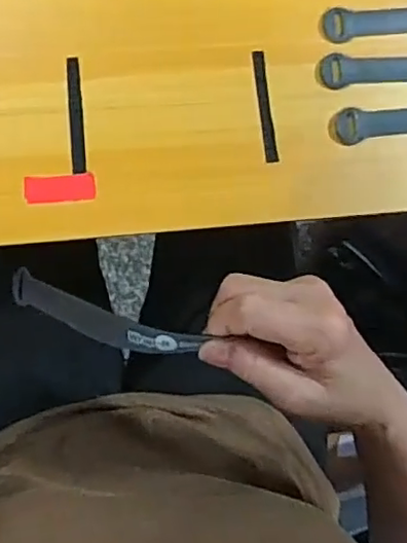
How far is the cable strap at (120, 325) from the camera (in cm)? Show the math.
Endpoints: (12, 284), (197, 352)
True size ≈ 12.6 cm
Size in pixels = √((197 − 12)² + (352 − 284)²) = 197 px
Focal length ≈ 640 px
Depth = focal length × true size / size in pixels = 640 × 12.6 / 197 = 40.9 cm
